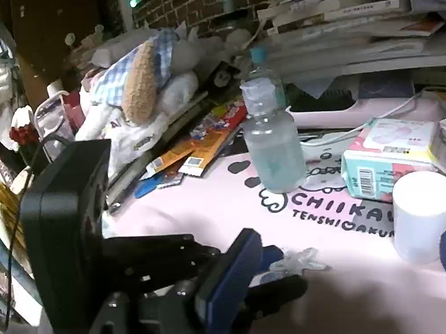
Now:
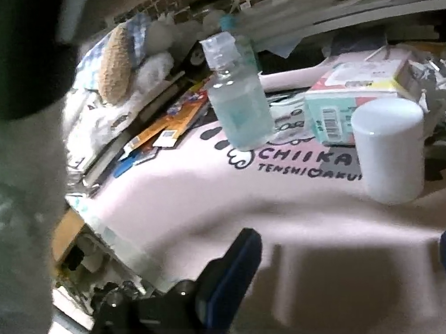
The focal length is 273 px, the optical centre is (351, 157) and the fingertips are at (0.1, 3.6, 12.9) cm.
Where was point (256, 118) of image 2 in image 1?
[291, 165]
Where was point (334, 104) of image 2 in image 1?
[371, 165]
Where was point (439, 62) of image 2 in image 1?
out of view
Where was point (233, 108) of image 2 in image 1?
[270, 155]
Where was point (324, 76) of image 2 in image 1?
[361, 134]
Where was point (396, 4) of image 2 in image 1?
[428, 55]
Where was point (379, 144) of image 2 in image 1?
[416, 219]
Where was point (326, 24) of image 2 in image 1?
[357, 67]
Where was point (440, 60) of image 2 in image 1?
out of view
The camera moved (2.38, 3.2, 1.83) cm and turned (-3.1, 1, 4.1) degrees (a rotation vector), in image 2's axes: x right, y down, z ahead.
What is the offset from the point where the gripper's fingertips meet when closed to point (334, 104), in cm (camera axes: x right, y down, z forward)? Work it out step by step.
Same point in image 1: (371, 165)
Lens distortion: small
Corrected for the turn = (371, 165) rotated by (3.1, -1, -4.1) degrees = (366, 149)
Parallax in y = 149 - 104 = 45 px
Pixels from centre = 149 - 157 = -8 px
Depth = (focal length * move down - pixels from centre * move ahead) / parallax = (273 * 3.2 - (-8) * 1.83) / 45 = (873.6 - (-14.64)) / 45 = 888.24 / 45 = 19.7 cm
Right of the camera ~ -1.3 cm
Down from the camera ~ -4.0 cm
From the fingertips = (right, down, depth) - fingertips = (-1.3, -4.0, 19.7) - (0.1, 3.6, 12.9) = (-1.4, -7.6, 6.8) cm
Between the fingers? no
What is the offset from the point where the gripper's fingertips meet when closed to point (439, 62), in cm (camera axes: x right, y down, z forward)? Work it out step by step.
Same point in image 1: out of view, so can't triangulate
Depth ~ 27.8 cm
Right of the camera ~ 9.7 cm
Down from the camera ~ -10.6 cm
From the fingertips = (right, down, depth) - fingertips = (9.7, -10.6, 27.8) - (0.1, 3.6, 12.9) = (9.6, -14.2, 14.9) cm
Between the fingers? no
